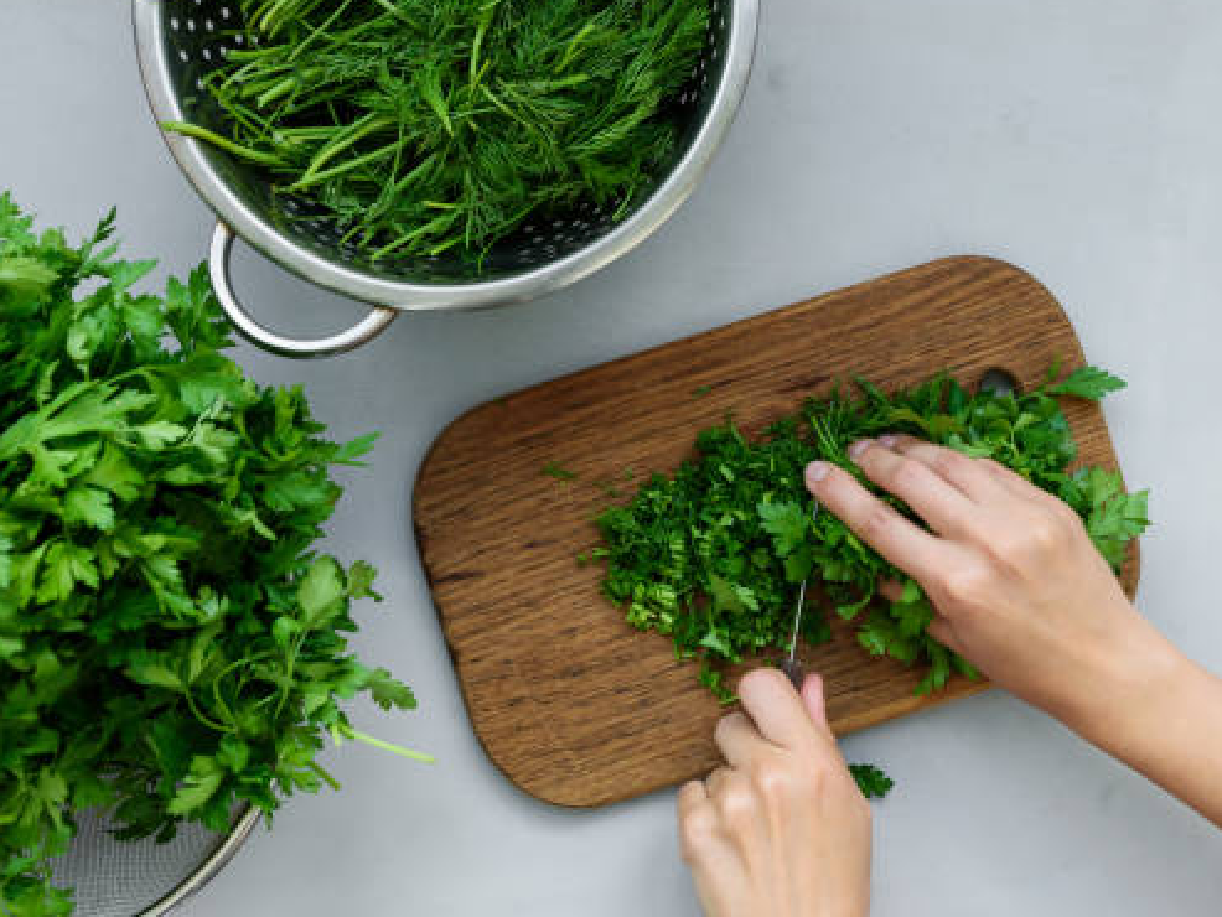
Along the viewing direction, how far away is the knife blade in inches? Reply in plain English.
23.1 in, roughly.
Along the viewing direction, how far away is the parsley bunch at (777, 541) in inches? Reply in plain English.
22.7 in, roughly.
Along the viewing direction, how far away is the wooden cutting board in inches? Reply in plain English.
24.0 in, roughly.
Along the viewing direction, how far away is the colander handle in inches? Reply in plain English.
19.8 in, roughly.
